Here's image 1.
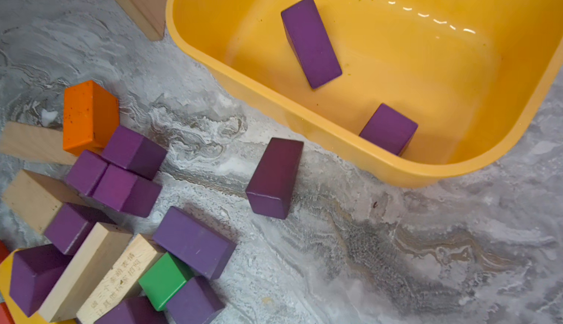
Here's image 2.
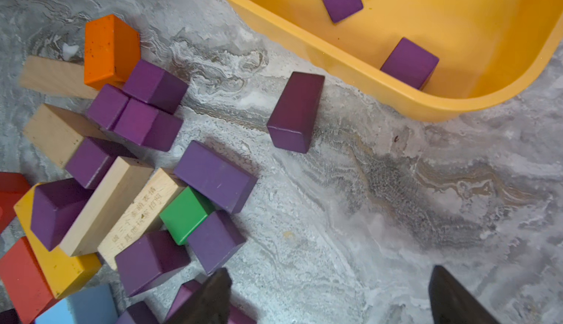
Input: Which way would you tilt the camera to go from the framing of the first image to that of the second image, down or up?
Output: down
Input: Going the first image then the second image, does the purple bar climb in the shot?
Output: yes
